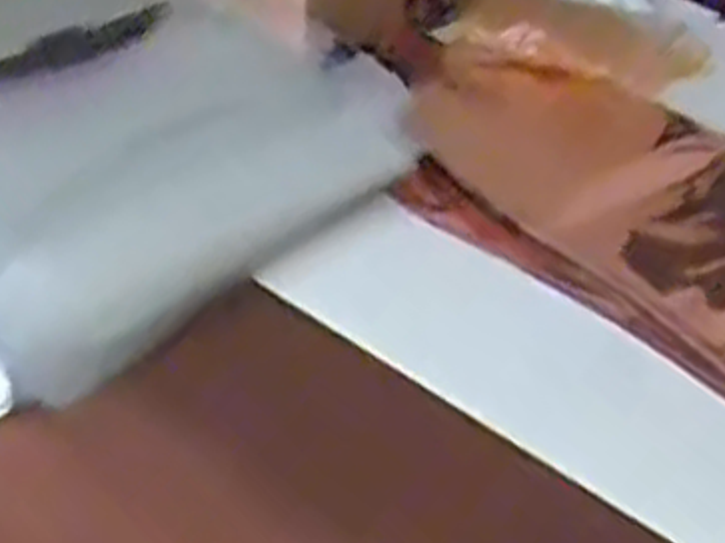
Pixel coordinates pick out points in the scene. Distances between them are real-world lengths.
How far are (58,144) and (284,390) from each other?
0.156 m

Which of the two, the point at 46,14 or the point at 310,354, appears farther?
the point at 46,14

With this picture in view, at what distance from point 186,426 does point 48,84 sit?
0.639ft

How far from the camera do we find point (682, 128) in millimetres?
627

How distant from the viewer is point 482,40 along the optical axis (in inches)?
26.01

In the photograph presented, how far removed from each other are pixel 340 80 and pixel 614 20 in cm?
17.4

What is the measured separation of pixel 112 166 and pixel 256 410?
5.05 inches

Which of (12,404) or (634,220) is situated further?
(634,220)

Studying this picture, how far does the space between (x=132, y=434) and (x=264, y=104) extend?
0.583 ft

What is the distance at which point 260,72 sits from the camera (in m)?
0.596

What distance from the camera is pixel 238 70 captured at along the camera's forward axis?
599 millimetres

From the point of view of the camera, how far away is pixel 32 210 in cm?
51.8

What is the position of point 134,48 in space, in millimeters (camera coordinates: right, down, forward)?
(-105, -103, 604)

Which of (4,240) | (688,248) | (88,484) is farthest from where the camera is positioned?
(688,248)

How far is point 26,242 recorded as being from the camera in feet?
1.653

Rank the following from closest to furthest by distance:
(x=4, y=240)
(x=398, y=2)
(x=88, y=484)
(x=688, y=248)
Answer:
(x=88, y=484) < (x=4, y=240) < (x=688, y=248) < (x=398, y=2)

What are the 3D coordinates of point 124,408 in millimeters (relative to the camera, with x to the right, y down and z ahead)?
(-87, 50, 475)

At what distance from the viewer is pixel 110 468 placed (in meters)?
0.462

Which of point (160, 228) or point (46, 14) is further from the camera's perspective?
point (46, 14)

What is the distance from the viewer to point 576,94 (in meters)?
0.643

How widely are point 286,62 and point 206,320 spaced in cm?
16.1

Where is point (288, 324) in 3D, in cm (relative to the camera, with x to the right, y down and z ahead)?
(-2.8, 2.0, 49.9)

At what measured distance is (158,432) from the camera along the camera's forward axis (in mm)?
470
